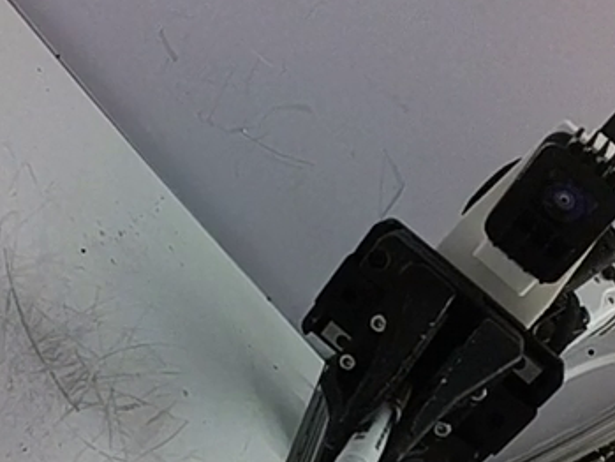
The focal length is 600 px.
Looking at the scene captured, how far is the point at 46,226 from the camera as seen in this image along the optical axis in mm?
525

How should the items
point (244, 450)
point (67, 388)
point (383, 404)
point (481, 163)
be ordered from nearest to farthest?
point (383, 404) < point (67, 388) < point (244, 450) < point (481, 163)

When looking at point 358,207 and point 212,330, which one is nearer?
point 212,330

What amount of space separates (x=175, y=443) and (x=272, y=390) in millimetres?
166

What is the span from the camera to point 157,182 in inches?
28.04

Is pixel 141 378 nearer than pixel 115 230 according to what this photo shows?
Yes

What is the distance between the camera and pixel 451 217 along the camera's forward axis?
68.6 centimetres

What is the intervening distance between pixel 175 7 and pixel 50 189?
272mm

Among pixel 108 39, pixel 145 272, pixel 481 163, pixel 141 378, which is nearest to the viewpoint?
pixel 141 378

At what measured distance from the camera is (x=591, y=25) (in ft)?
1.870

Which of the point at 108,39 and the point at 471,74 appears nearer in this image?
the point at 471,74

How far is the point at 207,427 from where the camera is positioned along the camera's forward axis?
532mm

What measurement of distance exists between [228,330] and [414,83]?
1.118 feet

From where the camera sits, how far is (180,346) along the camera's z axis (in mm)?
572

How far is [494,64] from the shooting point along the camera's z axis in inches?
24.17

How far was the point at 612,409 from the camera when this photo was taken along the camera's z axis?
704mm

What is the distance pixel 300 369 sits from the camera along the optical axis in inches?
27.83

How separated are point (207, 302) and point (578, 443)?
20.69 inches

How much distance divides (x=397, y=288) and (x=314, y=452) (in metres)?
0.444

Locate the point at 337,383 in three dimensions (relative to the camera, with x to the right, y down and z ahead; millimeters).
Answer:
(11, 58, 223)

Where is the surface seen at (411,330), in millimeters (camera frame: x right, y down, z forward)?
(35, 34, 200)

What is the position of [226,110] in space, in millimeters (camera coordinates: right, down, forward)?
(-96, -144, 703)

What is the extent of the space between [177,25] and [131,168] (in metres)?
0.180
